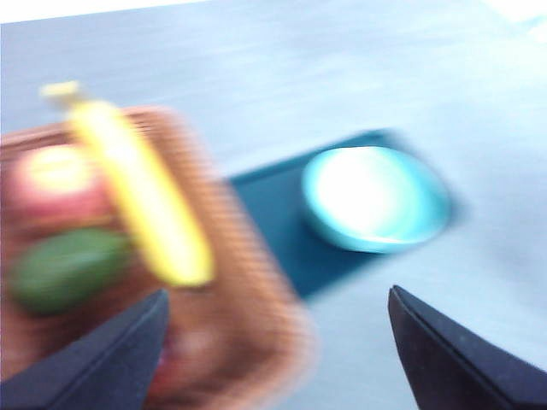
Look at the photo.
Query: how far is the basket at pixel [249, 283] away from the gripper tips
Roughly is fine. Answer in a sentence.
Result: Distance is 188 mm.
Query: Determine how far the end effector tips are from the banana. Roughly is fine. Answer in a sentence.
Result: I estimate 244 mm.
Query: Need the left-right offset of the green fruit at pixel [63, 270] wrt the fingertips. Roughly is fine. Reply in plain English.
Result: For the green fruit at pixel [63, 270]: 154 mm to the left.
